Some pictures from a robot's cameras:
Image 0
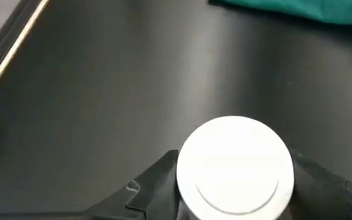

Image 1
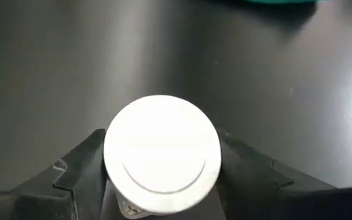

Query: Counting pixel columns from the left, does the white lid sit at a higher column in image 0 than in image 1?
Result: yes
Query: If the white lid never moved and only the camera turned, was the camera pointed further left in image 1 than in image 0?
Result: no
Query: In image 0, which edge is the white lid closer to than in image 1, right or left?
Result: right
